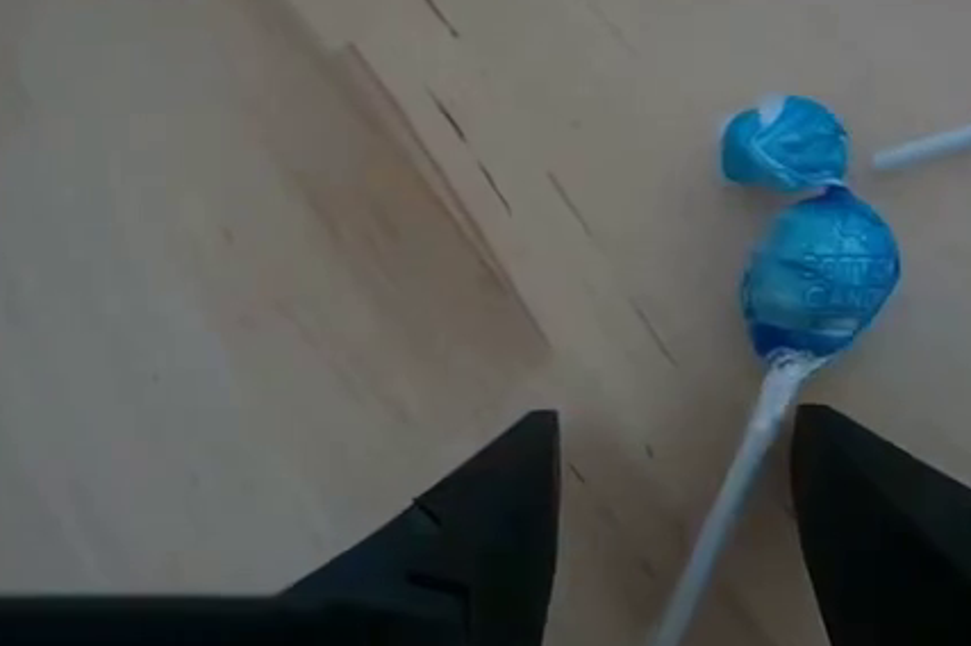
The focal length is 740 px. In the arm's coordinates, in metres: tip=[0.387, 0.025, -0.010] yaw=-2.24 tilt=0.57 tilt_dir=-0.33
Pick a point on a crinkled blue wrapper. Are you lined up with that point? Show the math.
Crinkled blue wrapper: pixel (819, 280)
Going straight down, the gripper lands at: (664, 433)
Gap right in the picture ≈ 0.022 m
Gap up in the picture ≈ 0.020 m
Picture right, in the arm's axes = (cos(yaw), sin(yaw)) = (cos(-2.24), sin(-2.24)) = (-0.620, -0.784)
Picture up, in the arm's axes = (-sin(yaw), cos(yaw)) = (0.784, -0.620)
Move = gap right · picture right + gap up · picture up = 0.022 · (-0.620, -0.784) + 0.020 · (0.784, -0.620) = (0.002, -0.030) m
Target = tip + move = (0.387, 0.025) + (0.002, -0.030) = (0.389, -0.005) m
Length of the move = √(0.002² + (-0.030)²) = 0.030 m
Lined up (within 0.02 m)? 0.030 ≥ 0.02, so no
